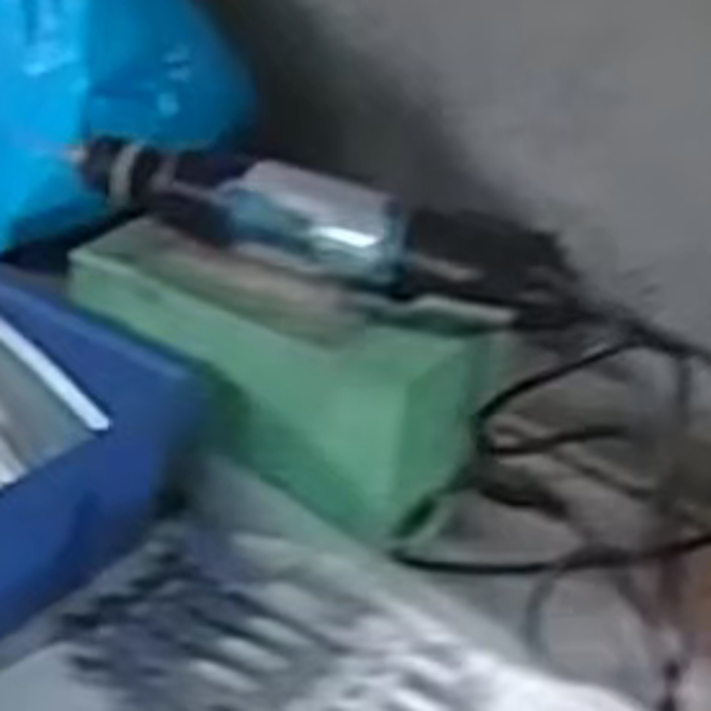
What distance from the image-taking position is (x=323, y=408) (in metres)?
0.656

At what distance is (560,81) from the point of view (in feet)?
2.677

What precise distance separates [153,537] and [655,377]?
0.817 feet

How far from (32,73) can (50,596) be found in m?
0.269

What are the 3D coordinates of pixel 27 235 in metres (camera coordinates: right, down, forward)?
(-0.151, -0.055, 0.819)

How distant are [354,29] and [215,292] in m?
0.261

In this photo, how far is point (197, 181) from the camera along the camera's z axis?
27.19 inches

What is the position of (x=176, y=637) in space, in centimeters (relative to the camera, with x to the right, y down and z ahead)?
(-6.3, 9.8, 62.9)

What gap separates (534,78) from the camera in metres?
0.818

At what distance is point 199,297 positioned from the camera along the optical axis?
67.1cm

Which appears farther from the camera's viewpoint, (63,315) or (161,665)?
(63,315)

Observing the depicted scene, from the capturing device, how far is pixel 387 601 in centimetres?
63.0

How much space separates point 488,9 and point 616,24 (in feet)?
0.233

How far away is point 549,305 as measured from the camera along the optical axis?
64.9 cm

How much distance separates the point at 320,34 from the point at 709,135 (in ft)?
0.730

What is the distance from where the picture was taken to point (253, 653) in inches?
24.40

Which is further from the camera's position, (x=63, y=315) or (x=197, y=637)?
(x=63, y=315)

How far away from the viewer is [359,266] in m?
0.668

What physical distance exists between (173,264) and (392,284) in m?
0.092

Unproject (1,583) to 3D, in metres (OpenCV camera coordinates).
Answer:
(-0.119, 0.076, 0.602)
